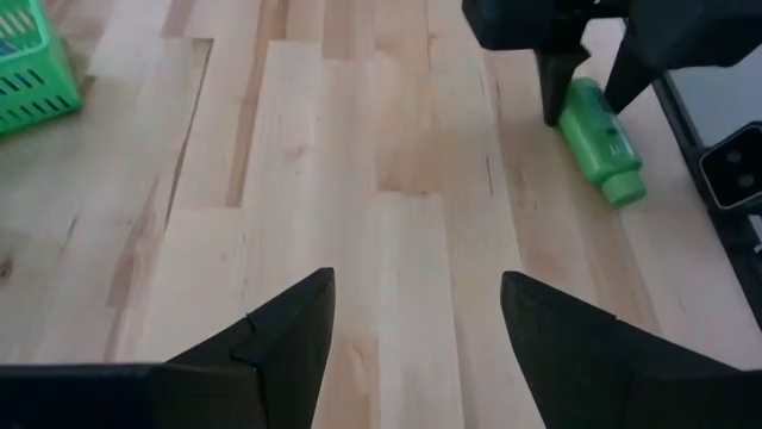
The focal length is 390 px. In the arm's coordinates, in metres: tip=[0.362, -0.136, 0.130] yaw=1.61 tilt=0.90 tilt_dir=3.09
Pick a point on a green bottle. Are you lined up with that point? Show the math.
Green bottle: pixel (601, 142)
Spot straight below the gripper: (381, 364)
Offset right in the picture ~ 0.145 m
Offset up in the picture ~ 0.135 m
Picture right, in the arm's axes = (cos(yaw), sin(yaw)) = (cos(1.61), sin(1.61)) = (-0.039, 0.999)
Picture up, in the arm's axes = (-sin(yaw), cos(yaw)) = (-0.999, -0.039)
Move = offset right * picture right + offset up * picture up = 0.145 * (-0.039, 0.999) + 0.135 * (-0.999, -0.039) = (-0.141, 0.140) m
Target = tip + move = (0.362, -0.136) + (-0.141, 0.140) = (0.221, 0.004) m
Length of the move = sqrt((-0.141)**2 + 0.140**2) = 0.199 m
Lined up (within 0.02 m)? 0.199 >= 0.02, so no
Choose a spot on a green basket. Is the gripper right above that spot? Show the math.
Green basket: pixel (35, 78)
Spot straight below the gripper: (381, 364)
Offset right in the picture ~ -0.215 m
Offset up in the picture ~ 0.153 m
Picture right, in the arm's axes = (cos(yaw), sin(yaw)) = (cos(1.61), sin(1.61)) = (-0.039, 0.999)
Picture up, in the arm's axes = (-sin(yaw), cos(yaw)) = (-0.999, -0.039)
Move = offset right * picture right + offset up * picture up = -0.215 * (-0.039, 0.999) + 0.153 * (-0.999, -0.039) = (-0.144, -0.221) m
Target = tip + move = (0.362, -0.136) + (-0.144, -0.221) = (0.218, -0.357) m
Length of the move = sqrt((-0.144)**2 + (-0.221)**2) = 0.264 m
Lined up (within 0.02 m)? 0.264 >= 0.02, so no
